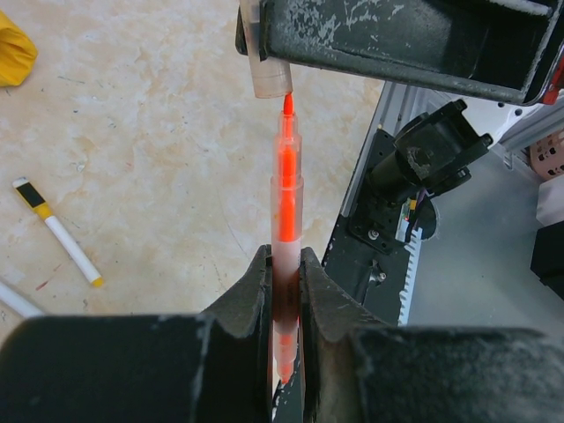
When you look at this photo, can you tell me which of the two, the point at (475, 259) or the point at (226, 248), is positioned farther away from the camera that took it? The point at (475, 259).
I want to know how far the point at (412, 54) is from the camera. 9.1 centimeters.
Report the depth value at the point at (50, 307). 27.2 centimeters.
